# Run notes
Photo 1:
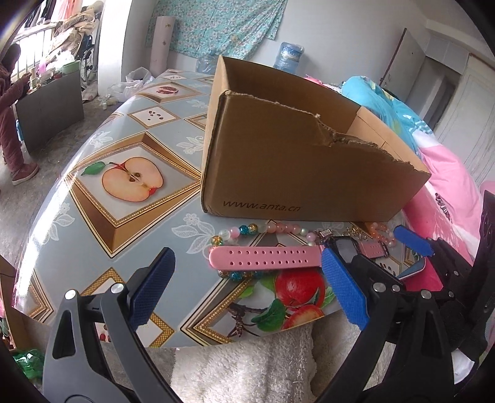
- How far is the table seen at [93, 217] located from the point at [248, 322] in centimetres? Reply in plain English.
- distance from the table seen at [93, 217] to the point at [248, 322] is roughly 15.9 cm
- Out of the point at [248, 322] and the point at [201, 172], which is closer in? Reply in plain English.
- In the depth comparison of the point at [248, 322] and the point at [201, 172], the closer one is the point at [248, 322].
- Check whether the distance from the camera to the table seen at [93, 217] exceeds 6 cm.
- Yes
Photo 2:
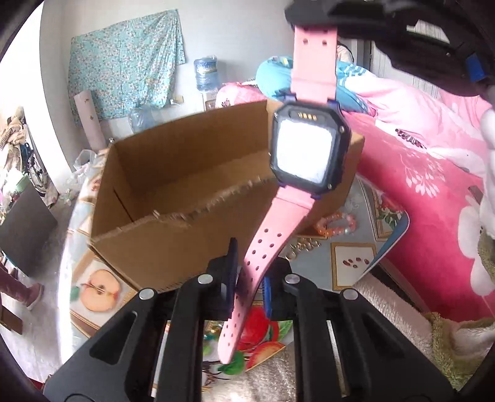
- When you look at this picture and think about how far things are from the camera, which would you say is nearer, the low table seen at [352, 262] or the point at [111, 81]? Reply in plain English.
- The low table seen at [352, 262] and the point at [111, 81] differ in depth, and the closer of them is the low table seen at [352, 262].
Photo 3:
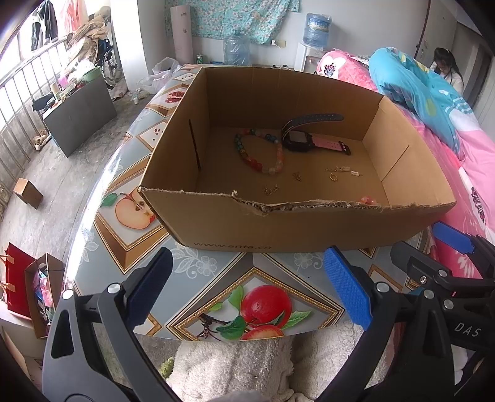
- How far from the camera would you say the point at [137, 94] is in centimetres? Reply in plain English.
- Measured from the camera, the point at [137, 94] is 128.6 cm away.
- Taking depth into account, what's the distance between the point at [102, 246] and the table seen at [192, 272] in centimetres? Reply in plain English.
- The direct distance between the point at [102, 246] and the table seen at [192, 272] works out to 12.8 cm.
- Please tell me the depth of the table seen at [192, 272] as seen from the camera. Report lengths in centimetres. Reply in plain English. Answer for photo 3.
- Seen from the camera, the table seen at [192, 272] lies at a depth of 18.3 cm.
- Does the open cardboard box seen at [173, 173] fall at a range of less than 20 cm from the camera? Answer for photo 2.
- No
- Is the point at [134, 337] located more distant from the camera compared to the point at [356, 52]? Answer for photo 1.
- No
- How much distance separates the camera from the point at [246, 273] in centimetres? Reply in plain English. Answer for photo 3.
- From the lens, the point at [246, 273] is about 18.6 cm away.
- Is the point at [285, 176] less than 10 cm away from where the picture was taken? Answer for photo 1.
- No
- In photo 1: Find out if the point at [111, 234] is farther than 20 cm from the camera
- No
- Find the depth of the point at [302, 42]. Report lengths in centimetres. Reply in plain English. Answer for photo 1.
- Seen from the camera, the point at [302, 42] lies at a depth of 154.5 cm.
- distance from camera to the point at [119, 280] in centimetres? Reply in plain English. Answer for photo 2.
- From the lens, the point at [119, 280] is about 18.3 cm away.
